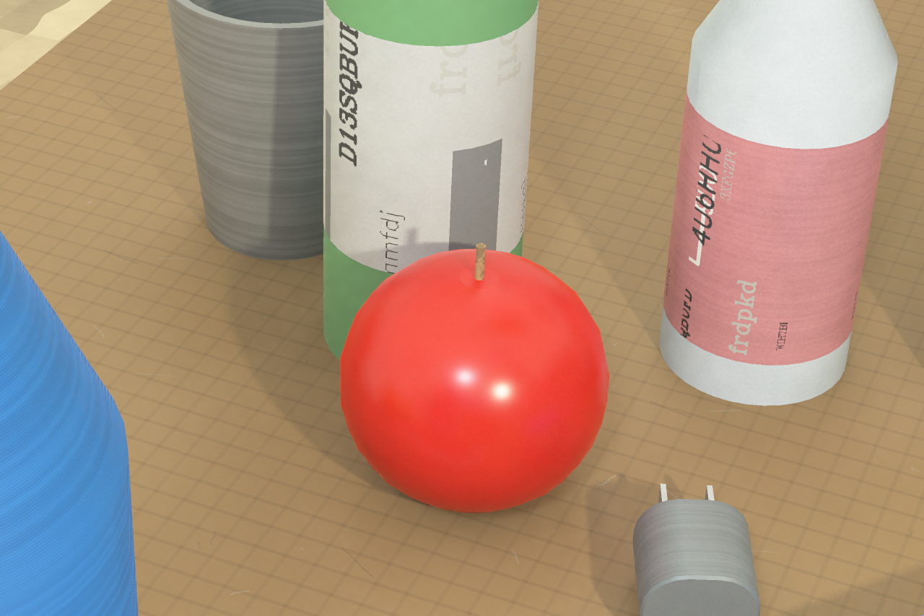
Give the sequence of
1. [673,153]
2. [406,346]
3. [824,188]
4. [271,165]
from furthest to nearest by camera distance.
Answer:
[673,153], [271,165], [824,188], [406,346]

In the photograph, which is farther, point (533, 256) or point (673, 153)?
point (673, 153)

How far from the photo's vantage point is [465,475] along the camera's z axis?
577 mm

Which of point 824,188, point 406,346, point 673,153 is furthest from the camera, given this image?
point 673,153

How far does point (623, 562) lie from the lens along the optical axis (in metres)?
0.597

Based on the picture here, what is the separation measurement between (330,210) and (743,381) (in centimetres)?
13.2

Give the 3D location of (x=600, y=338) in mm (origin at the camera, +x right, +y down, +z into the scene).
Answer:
(38, 8, 598)

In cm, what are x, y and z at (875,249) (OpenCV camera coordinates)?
(13.7, -2.0, 73.0)

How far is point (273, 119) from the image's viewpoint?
0.673m

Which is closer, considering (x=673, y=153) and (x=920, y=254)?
(x=920, y=254)

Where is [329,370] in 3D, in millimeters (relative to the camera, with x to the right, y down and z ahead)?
(-40, 19, 663)

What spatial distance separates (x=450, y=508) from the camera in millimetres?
593

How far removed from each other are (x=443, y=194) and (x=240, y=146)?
92mm

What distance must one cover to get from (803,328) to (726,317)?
0.074ft

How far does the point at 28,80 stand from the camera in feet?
2.627

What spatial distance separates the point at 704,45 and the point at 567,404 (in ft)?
0.369

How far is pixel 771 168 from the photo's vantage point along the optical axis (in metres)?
0.611

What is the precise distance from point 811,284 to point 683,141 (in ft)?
0.182

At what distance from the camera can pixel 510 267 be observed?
592 mm

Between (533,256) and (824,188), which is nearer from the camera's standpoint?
(824,188)

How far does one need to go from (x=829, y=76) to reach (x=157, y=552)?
22.3 cm

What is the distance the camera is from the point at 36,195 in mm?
737

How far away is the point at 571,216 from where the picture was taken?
73.9 centimetres
